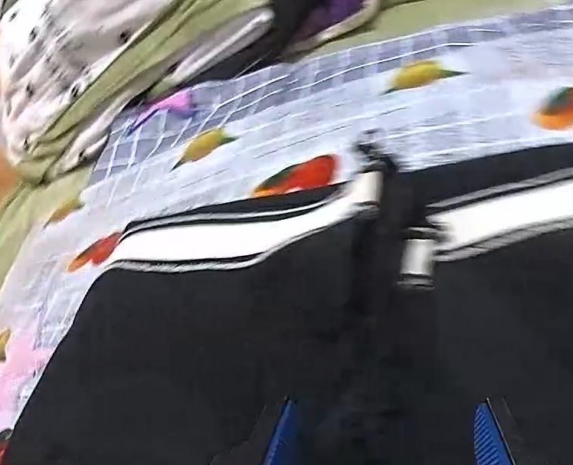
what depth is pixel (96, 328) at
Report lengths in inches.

12.3 in

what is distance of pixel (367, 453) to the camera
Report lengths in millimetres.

167 mm

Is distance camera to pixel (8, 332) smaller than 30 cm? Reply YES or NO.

NO

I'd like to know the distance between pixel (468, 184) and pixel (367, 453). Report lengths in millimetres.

171 mm

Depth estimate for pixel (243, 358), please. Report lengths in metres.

0.236 m

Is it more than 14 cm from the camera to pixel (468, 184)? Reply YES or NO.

YES

